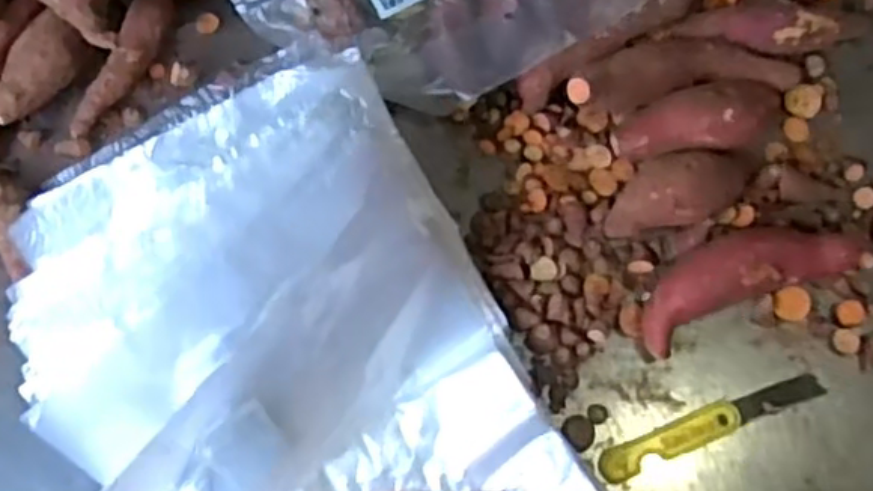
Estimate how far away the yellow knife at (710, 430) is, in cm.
55.0
